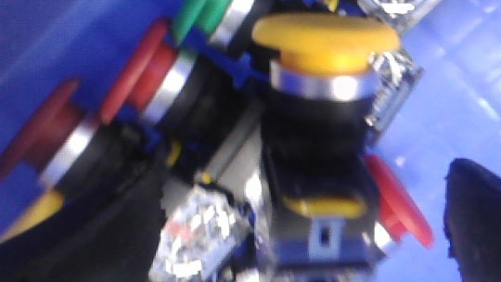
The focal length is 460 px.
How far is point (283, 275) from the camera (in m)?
0.120
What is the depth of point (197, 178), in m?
0.146
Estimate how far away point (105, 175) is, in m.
0.144
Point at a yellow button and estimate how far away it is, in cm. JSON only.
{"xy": [316, 43], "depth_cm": 10.8}
